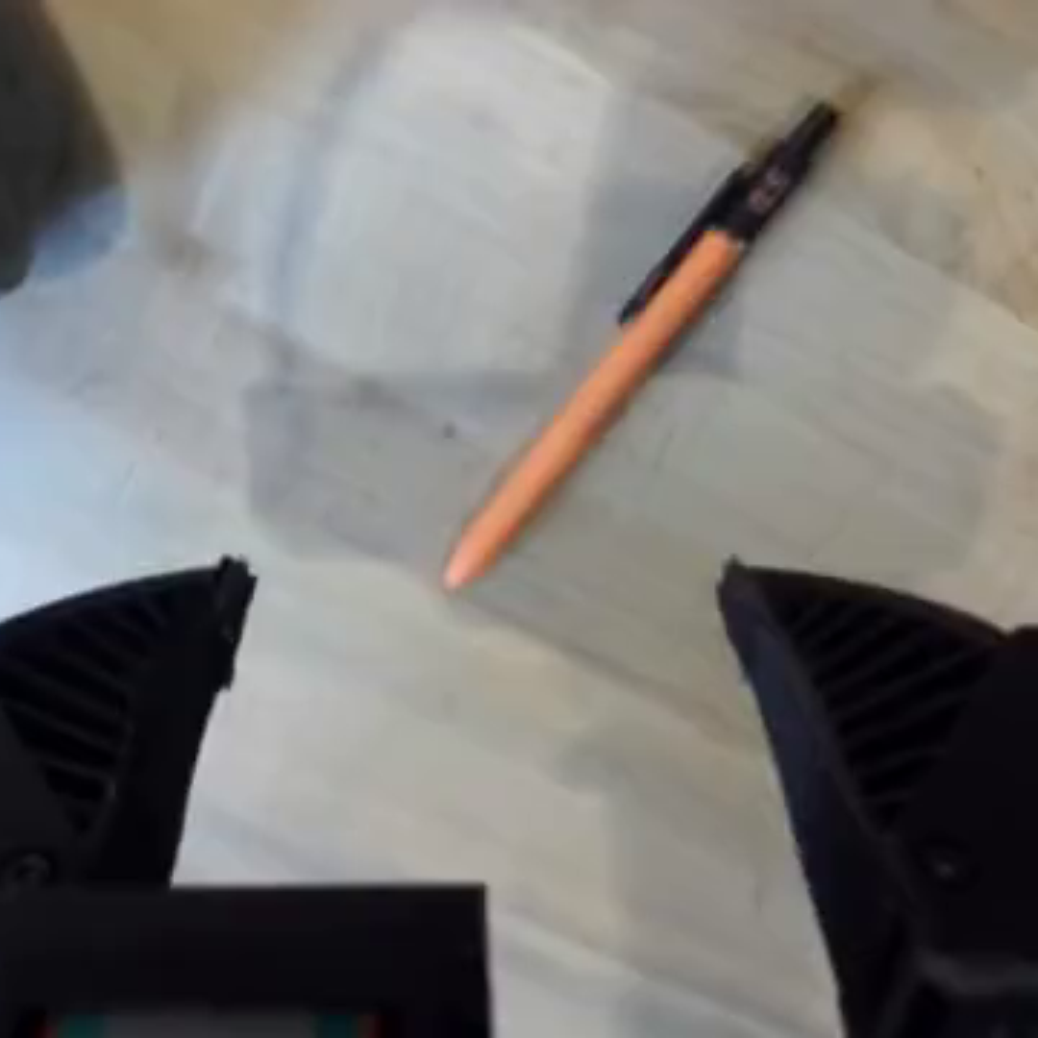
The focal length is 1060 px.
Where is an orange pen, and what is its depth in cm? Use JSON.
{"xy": [687, 278], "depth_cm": 24.9}
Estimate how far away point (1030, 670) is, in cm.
13.6
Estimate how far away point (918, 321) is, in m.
0.258
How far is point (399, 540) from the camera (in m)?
0.289
